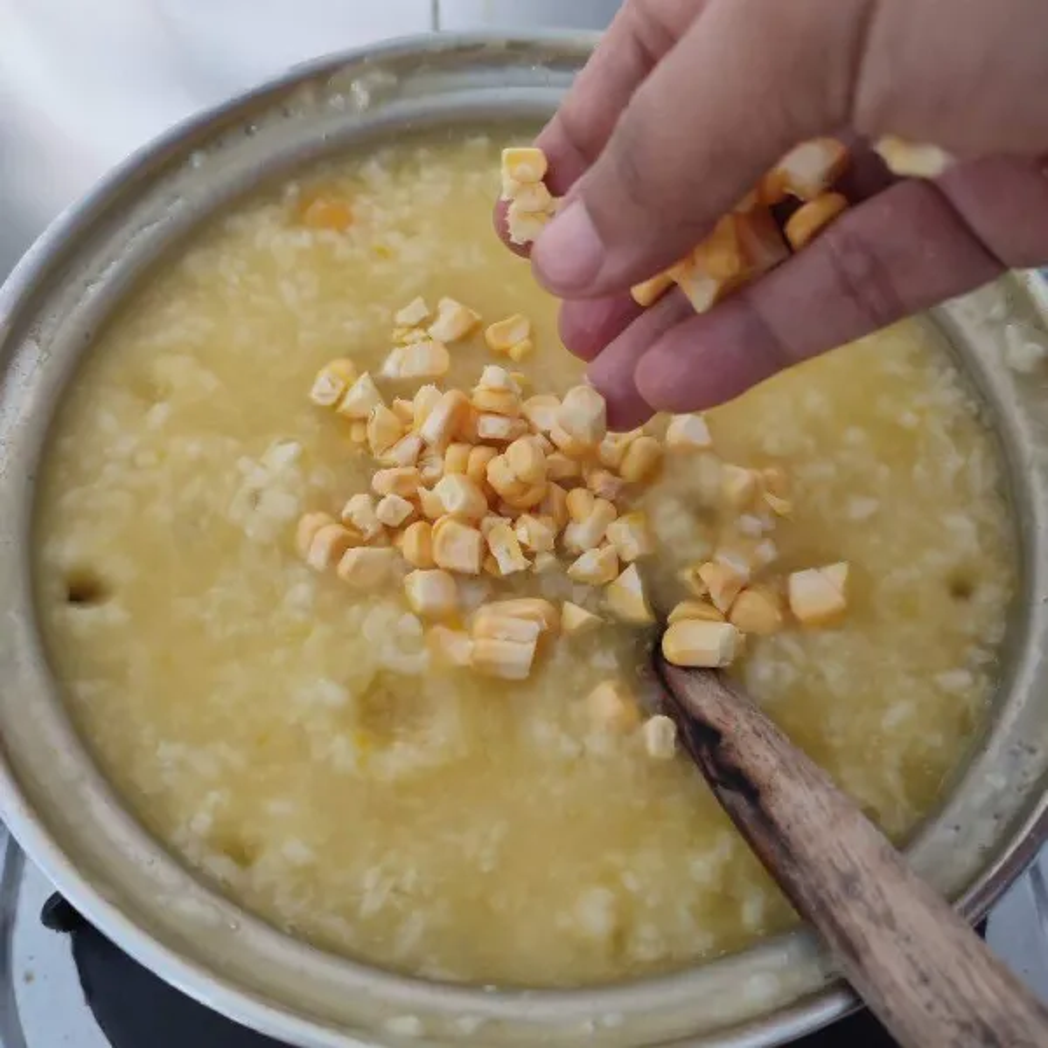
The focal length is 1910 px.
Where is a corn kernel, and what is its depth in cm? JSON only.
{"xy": [701, 643], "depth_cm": 38.2}
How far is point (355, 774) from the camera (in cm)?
37.7
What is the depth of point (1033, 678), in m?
0.39
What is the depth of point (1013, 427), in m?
0.42
